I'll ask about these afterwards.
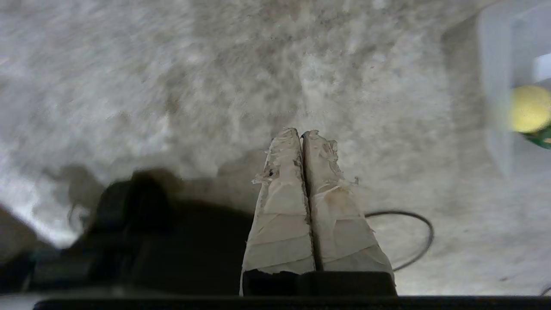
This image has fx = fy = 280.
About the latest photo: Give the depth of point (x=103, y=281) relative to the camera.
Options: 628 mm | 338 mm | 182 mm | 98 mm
338 mm
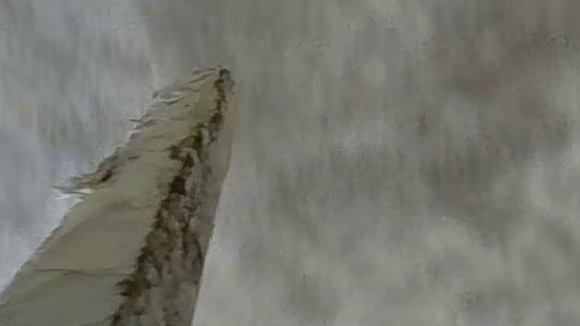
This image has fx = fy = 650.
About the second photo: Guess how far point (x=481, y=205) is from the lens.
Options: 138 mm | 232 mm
232 mm
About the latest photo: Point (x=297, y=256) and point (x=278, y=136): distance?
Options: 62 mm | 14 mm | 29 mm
62 mm
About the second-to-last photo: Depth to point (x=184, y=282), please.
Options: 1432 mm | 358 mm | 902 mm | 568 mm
358 mm
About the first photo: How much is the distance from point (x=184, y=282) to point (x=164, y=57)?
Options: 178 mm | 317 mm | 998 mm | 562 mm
317 mm
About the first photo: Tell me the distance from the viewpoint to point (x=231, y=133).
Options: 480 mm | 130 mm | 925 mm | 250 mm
480 mm
